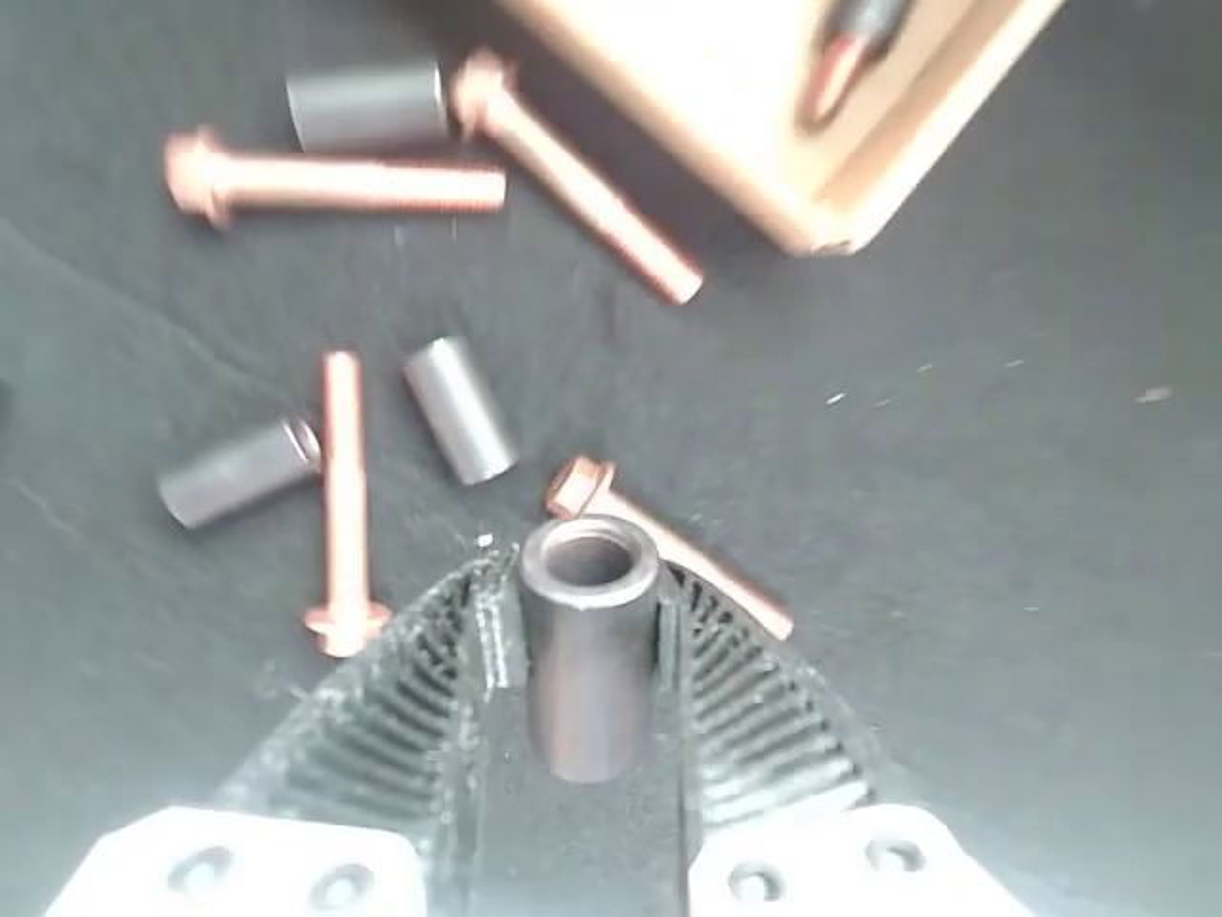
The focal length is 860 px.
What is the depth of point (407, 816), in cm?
8.5
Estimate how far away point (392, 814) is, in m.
0.085
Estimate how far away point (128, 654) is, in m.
0.228
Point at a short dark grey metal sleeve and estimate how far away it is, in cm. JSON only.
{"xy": [589, 669], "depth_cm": 12.3}
